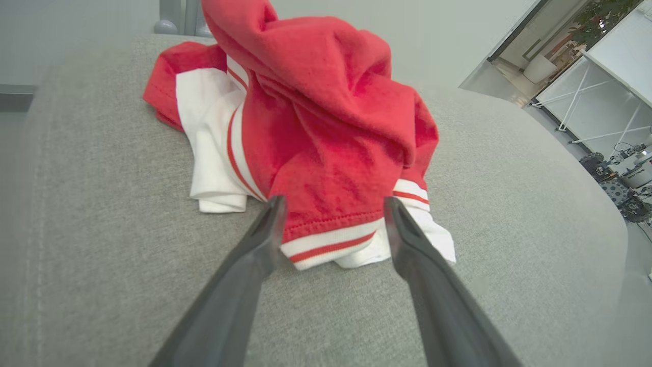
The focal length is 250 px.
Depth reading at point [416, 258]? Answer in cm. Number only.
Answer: 7.6
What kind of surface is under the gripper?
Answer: A grey, speckled surface with rounded edges
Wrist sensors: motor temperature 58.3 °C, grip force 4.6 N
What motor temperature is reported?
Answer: 58.3 °C
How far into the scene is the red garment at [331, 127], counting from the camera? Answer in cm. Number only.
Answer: 11.6
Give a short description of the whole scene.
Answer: A crumpled piece of red and white cloth, which looks like clothing, lies in front of two gripper fingers. Pale walls are behind it, and a white table and some dark equipment can be seen off to the right.
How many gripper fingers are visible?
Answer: Two gripper fingers are visible.
